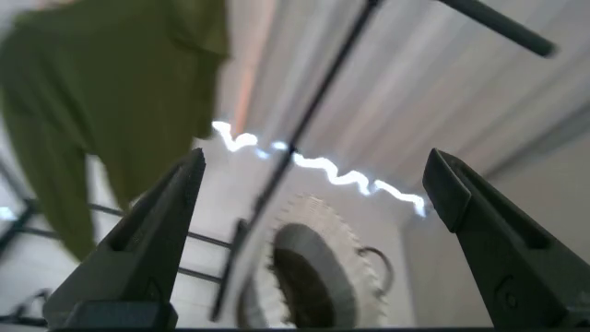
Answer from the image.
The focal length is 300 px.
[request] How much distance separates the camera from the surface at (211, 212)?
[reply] Roughly 1.28 meters
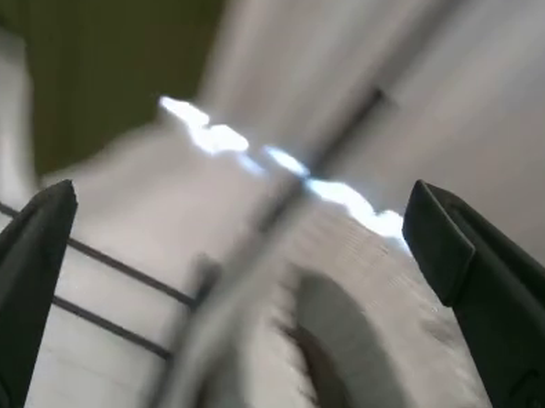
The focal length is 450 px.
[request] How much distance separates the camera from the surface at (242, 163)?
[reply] Roughly 1.39 meters
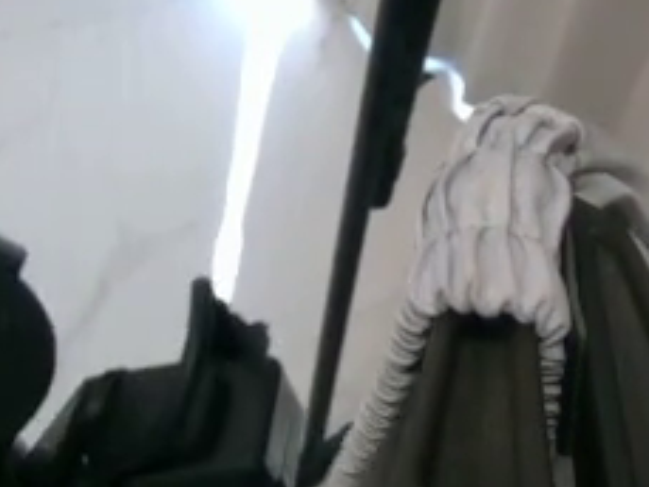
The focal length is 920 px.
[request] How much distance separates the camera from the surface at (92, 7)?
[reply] Roughly 1.73 meters
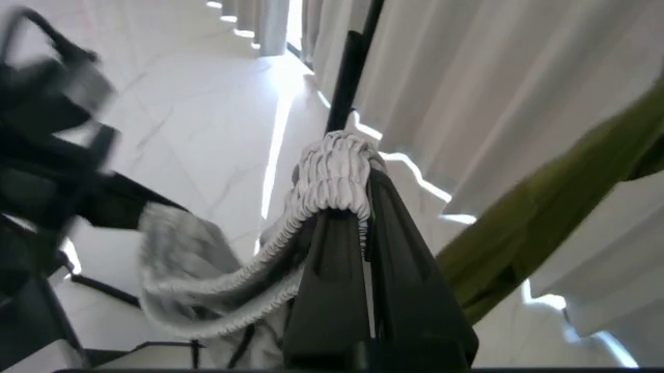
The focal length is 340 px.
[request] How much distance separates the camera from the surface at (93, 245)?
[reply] Roughly 1.00 meters
